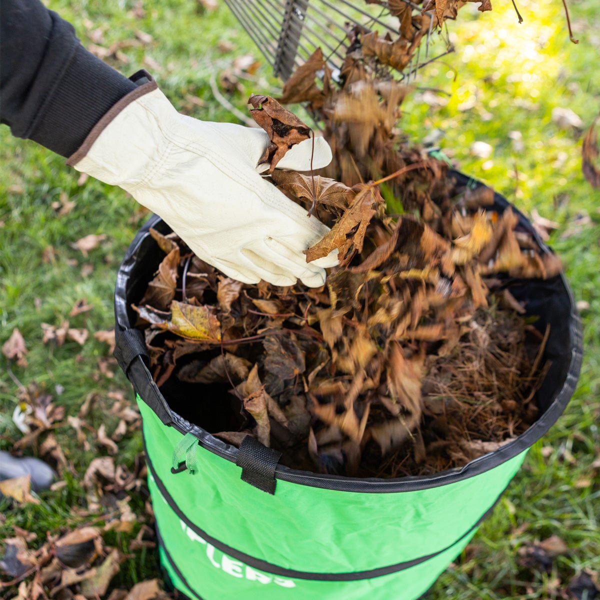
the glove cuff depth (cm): 74.1
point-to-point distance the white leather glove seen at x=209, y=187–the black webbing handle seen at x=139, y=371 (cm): 18.1
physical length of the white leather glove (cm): 25.3
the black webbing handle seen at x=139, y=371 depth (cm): 77.1
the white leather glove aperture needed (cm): 11.8
